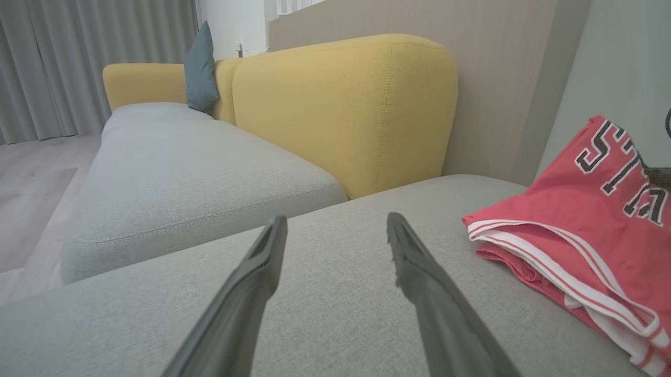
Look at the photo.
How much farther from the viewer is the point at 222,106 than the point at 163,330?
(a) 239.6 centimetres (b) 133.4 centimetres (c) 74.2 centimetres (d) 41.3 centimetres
(b) 133.4 centimetres
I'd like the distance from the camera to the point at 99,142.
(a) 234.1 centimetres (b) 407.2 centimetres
(a) 234.1 centimetres
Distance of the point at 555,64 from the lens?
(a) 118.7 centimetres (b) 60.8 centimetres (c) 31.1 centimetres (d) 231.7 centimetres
(b) 60.8 centimetres
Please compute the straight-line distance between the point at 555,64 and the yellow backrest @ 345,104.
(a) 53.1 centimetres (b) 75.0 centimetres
(a) 53.1 centimetres
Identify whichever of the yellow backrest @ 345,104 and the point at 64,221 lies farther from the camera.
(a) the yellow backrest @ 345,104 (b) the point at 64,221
(b) the point at 64,221
